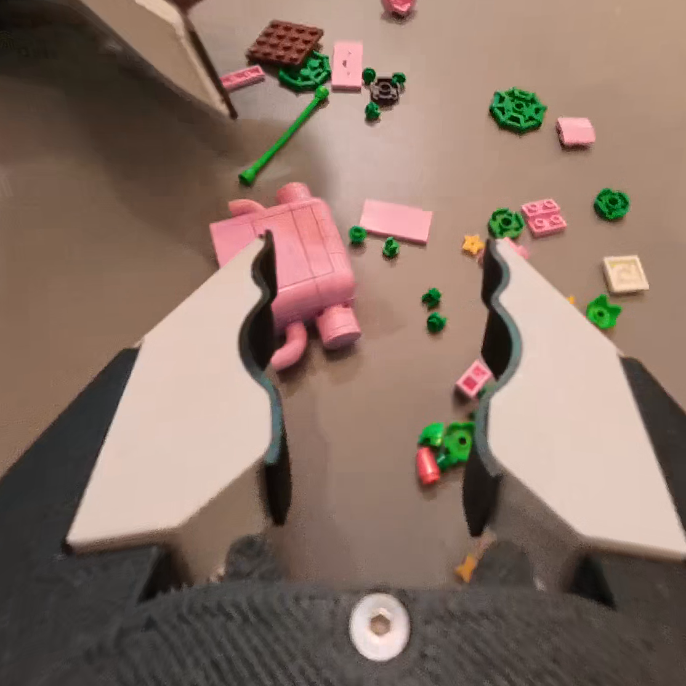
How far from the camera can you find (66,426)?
0.082m

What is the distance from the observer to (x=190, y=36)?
128 millimetres

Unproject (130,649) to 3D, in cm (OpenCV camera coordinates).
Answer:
(-2.0, 2.9, 5.4)

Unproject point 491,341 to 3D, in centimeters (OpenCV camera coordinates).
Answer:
(3.3, -0.1, 10.5)

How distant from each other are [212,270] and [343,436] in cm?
9.2

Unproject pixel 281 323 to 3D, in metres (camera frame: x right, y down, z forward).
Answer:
(-0.022, -0.009, 0.192)

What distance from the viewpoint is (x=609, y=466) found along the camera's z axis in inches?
2.76

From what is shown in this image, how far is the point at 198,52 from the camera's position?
12.9 cm

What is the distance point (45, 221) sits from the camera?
0.756ft

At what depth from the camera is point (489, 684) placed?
49mm

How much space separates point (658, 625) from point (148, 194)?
0.240m

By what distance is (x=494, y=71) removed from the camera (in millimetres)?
253

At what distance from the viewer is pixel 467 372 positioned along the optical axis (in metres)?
0.193

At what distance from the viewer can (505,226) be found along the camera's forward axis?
220mm
